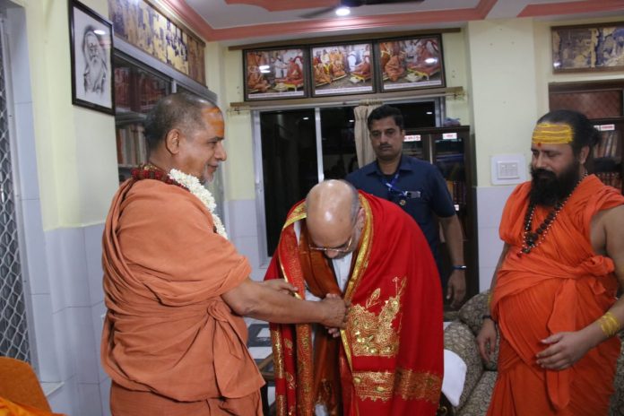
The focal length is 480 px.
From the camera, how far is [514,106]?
5184 mm

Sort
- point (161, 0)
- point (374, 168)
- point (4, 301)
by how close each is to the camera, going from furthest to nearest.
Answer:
1. point (161, 0)
2. point (374, 168)
3. point (4, 301)

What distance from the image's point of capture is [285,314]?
1536 millimetres

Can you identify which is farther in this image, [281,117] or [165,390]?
[281,117]

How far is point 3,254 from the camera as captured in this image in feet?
8.20

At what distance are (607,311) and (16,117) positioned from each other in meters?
2.80

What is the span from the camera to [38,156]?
2539 mm

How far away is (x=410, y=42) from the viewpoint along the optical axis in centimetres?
548

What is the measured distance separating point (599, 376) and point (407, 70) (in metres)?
4.43

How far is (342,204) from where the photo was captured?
150 centimetres

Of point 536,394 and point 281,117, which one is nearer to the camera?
point 536,394

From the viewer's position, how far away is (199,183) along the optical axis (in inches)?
63.1

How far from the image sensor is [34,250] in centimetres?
258

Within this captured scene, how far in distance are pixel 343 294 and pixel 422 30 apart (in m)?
4.57

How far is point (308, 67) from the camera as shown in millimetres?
5578

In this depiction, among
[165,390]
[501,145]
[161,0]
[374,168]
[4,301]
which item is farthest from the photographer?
[501,145]

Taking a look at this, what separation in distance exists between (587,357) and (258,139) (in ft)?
15.5

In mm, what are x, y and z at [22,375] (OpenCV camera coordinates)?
(-961, 556, 1599)

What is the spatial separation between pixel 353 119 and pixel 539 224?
168 inches

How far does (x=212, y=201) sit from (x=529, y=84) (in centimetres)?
457

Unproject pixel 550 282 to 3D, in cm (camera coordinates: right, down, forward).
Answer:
(80, 25, 161)

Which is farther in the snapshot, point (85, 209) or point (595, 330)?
point (85, 209)

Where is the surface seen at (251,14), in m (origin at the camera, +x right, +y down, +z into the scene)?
(-0.62, -1.99, 4.94)
